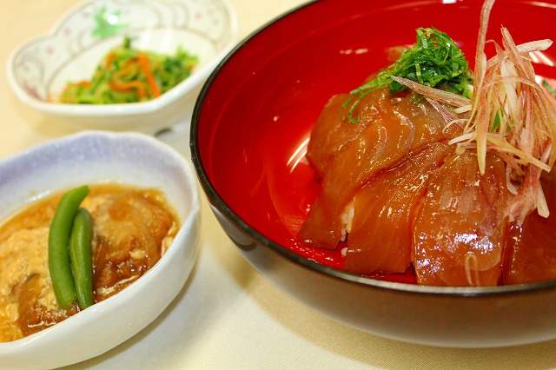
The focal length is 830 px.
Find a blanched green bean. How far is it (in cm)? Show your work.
Location: (62, 246)
Endpoints: (60, 305), (69, 190)
Span in pixels = sqrt((69 - 60)^2 + (305 - 190)^2) = 115 px
True span: about 4.6 cm
Depth = focal length * true span / span in pixels = 830 * 4.6 / 115 = 33.2 cm
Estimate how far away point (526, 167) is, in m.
0.29
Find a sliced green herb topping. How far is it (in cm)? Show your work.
Location: (422, 69)
Endpoints: (343, 105), (463, 55)
Span in pixels = sqrt((463 - 343)^2 + (105 - 55)^2) = 130 px
True span: about 4.9 cm
Depth = focal length * true span / span in pixels = 830 * 4.9 / 130 = 31.3 cm
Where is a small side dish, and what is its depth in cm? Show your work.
Location: (131, 77)
Endpoints: (51, 98), (197, 58)
Span in pixels = sqrt((197 - 51)^2 + (98 - 58)^2) = 151 px
True span: about 8.4 cm
Depth = focal length * true span / span in pixels = 830 * 8.4 / 151 = 46.2 cm
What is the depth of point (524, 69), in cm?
29.8
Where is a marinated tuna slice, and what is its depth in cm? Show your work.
Location: (368, 160)
Endpoints: (301, 240), (424, 102)
Span in pixels = sqrt((424 - 301)^2 + (240 - 102)^2) = 185 px
True span: about 6.9 cm
Depth = focal length * true span / span in pixels = 830 * 6.9 / 185 = 31.0 cm
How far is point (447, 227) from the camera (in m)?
0.29
